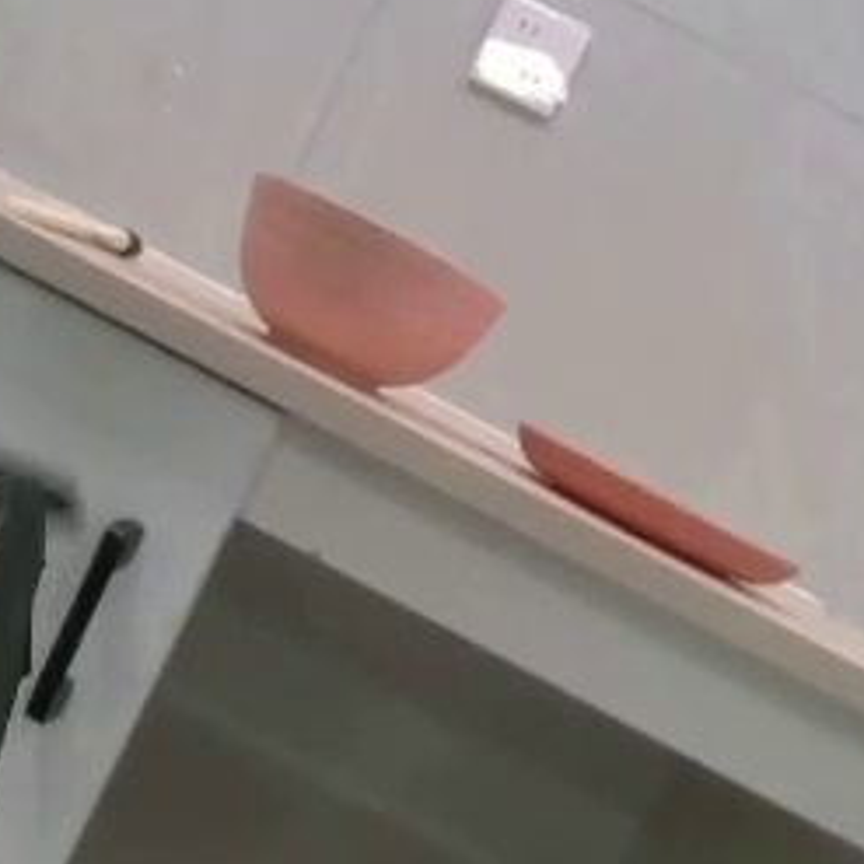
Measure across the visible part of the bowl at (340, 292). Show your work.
Real size ≈ 12.5 cm
Endpoints: (244, 244), (466, 355)
Size in the image = √((466 − 244)² + (355 − 244)²) = 248 px
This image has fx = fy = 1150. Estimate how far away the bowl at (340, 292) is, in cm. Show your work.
Distance = focal length × real size ÷ size in the image = 1150 × 12.5 ÷ 248 = 58.0 cm
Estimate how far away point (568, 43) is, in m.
1.047
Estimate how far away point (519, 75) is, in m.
1.055
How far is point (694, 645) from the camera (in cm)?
50.6
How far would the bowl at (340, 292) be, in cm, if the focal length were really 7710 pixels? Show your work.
Distance = focal length × real size ÷ size in the image = 7710 × 12.5 ÷ 248 = 388.6 cm
